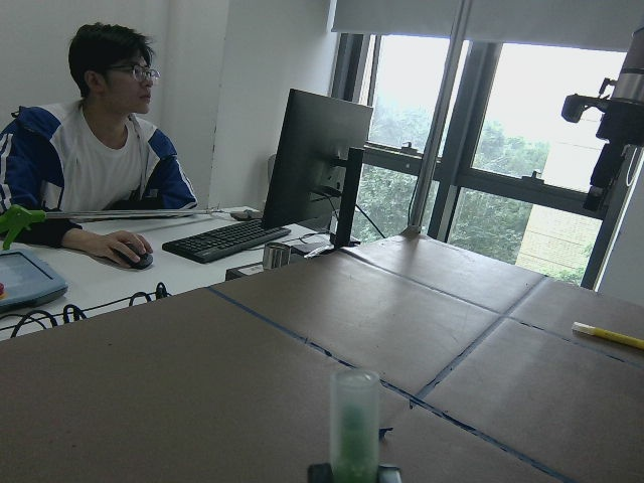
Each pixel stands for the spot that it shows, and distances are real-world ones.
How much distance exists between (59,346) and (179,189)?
1.04m

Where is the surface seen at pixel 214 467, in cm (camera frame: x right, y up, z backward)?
(-9.8, -20.3, -42.5)

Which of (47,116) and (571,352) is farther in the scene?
(47,116)

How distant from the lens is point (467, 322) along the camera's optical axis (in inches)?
33.13

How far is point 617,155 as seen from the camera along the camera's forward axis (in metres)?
0.70

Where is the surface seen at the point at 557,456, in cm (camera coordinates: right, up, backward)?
(26.2, -23.7, -52.0)

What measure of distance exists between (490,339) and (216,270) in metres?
0.65

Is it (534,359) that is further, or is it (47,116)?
(47,116)

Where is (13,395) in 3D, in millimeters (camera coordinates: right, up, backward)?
(-310, -152, -467)

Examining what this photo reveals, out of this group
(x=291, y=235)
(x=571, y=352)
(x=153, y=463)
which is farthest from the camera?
(x=291, y=235)

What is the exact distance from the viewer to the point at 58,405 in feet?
1.53

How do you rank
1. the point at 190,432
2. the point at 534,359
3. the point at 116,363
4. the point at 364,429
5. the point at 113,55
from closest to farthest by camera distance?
the point at 364,429, the point at 190,432, the point at 116,363, the point at 534,359, the point at 113,55

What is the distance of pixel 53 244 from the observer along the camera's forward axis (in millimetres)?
1117

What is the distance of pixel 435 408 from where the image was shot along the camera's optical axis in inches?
22.42

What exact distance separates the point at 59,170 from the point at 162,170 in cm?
33.2

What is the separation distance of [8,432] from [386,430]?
0.37m

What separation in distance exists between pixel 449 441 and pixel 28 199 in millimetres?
1133

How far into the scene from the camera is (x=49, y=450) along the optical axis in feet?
1.35

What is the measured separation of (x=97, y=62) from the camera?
1208mm

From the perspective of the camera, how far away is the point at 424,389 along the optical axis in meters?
0.60

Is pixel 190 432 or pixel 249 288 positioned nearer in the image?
pixel 190 432

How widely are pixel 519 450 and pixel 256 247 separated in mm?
966

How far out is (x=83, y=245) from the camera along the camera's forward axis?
1.10 meters
